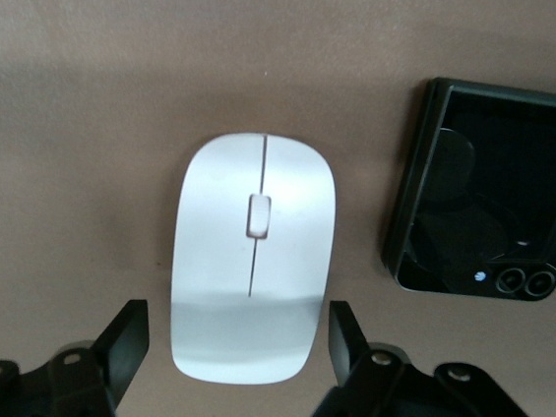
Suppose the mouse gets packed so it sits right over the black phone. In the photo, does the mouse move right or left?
Right
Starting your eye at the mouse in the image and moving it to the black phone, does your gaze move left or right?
Right
